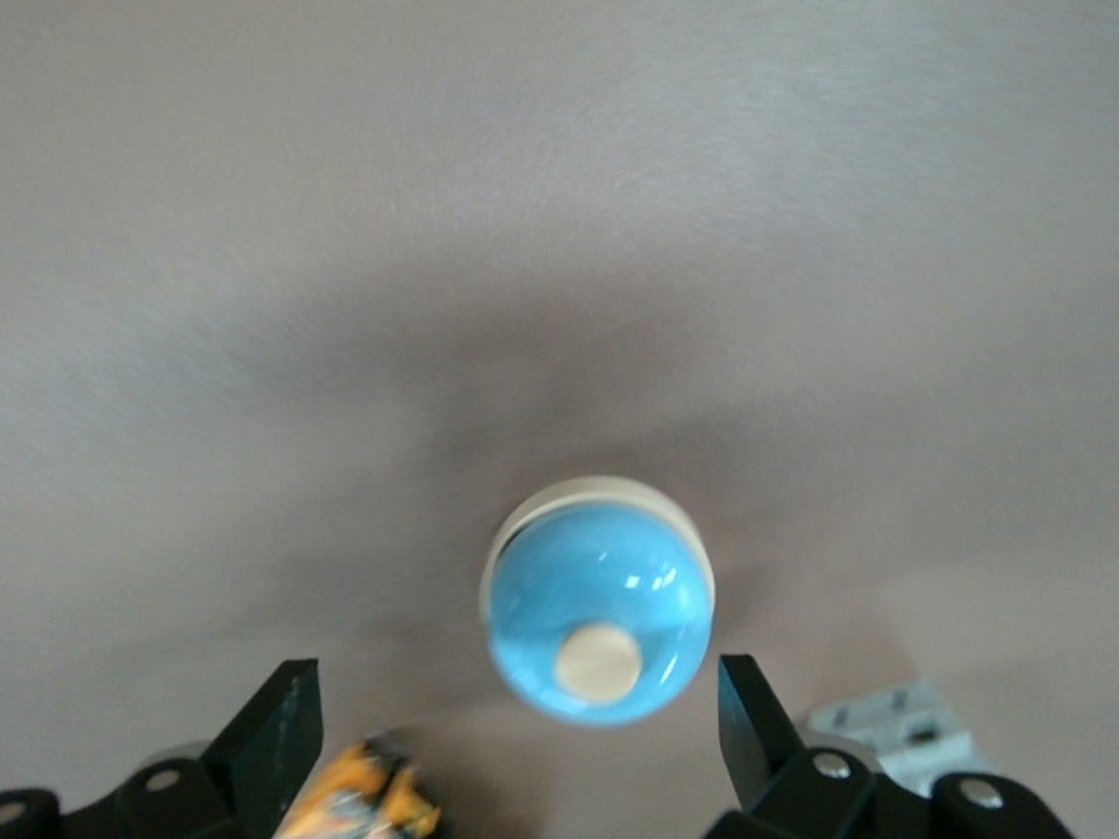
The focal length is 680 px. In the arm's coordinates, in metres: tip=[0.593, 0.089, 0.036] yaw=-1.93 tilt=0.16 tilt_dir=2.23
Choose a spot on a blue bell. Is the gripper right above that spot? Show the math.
Blue bell: at (600, 603)
Where the gripper would land: (518, 668)
Gap right in the image ≈ 0.020 m
Gap up in the image ≈ 0.019 m
Image right, in the arm's axes = (cos(yaw), sin(yaw)) = (cos(-1.93), sin(-1.93)) = (-0.352, -0.936)
Image up, in the arm's axes = (-sin(yaw), cos(yaw)) = (0.936, -0.352)
Move = gap right × image right + gap up × image up = 0.020 × (-0.352, -0.936) + 0.019 × (0.936, -0.352) = (0.011, -0.025) m
Target = tip + move = (0.593, 0.089) + (0.011, -0.025) = (0.604, 0.064) m
Distance to move = √(0.011² + (-0.025)²) = 0.027 m
Lined up (within 0.02 m)? 0.027 ≥ 0.02, so no
